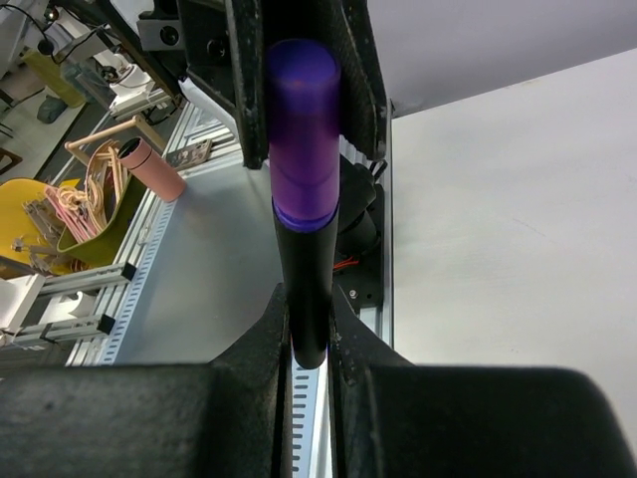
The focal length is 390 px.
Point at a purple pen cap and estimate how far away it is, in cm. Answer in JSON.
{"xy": [304, 70], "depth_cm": 6.5}
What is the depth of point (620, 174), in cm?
44.6
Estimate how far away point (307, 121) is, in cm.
6.8
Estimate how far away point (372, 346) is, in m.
0.09
